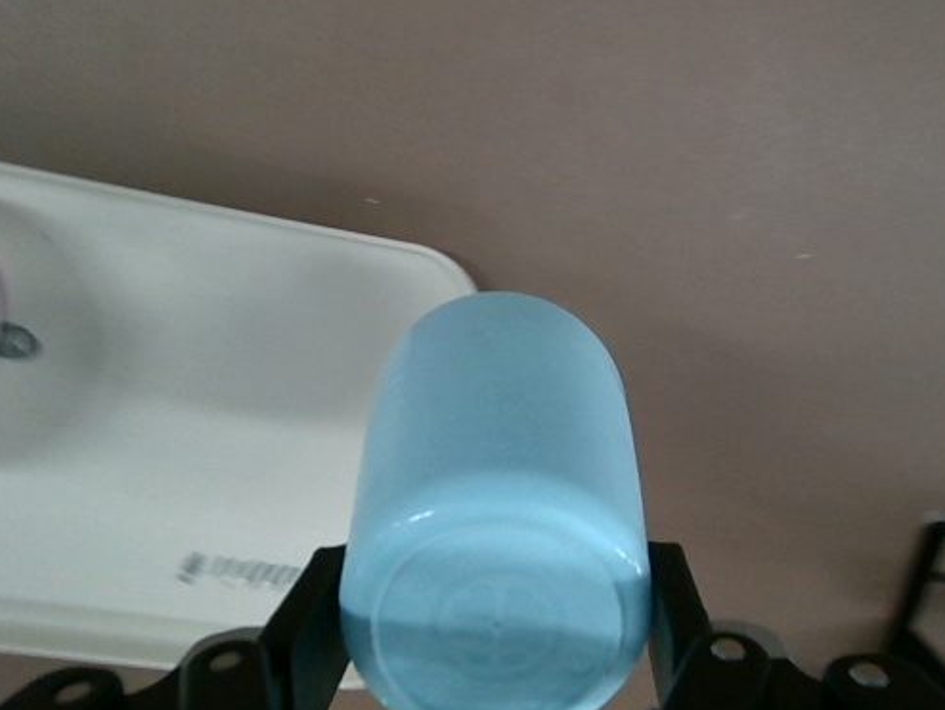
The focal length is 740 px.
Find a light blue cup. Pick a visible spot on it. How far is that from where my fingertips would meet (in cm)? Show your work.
Where the fingertips would meet: pixel (500, 577), depth ≈ 16.4 cm
Light blue cup: pixel (496, 584), depth ≈ 12.9 cm
Ahead = object depth − fingertip depth = 12.9 − 16.4 = -3.5 cm
Right of the fingertips ≈ 0.1 cm
Down from the fingertips ≈ -1.2 cm
Total distance = √(ahead² + right² + down²) = √((-3.5)² + 0.1² + (-1.2)²) = 3.7 cm
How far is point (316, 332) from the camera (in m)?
0.329
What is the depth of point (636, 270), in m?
0.339
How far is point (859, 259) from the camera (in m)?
0.348
